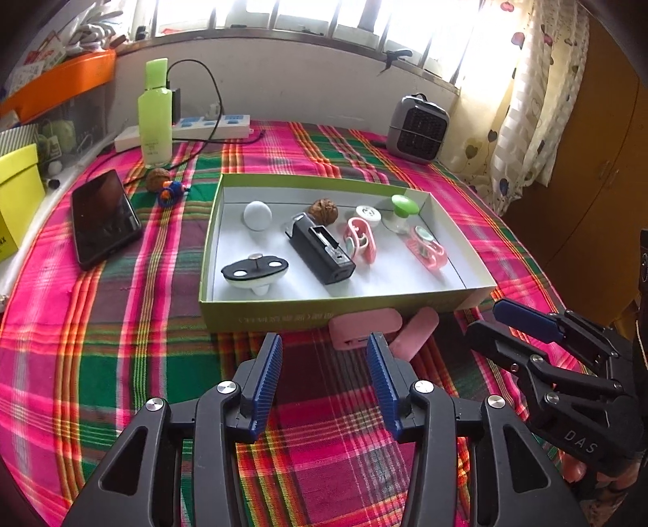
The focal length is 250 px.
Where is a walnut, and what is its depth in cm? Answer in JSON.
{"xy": [322, 210], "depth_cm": 22.2}
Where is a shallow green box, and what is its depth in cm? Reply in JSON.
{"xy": [284, 314], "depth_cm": 14.3}
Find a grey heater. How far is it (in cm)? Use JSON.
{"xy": [416, 129], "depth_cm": 39.5}
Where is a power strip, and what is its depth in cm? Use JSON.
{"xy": [210, 125], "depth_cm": 32.5}
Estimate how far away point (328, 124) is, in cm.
56.3
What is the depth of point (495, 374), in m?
0.17
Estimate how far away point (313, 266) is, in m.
0.19
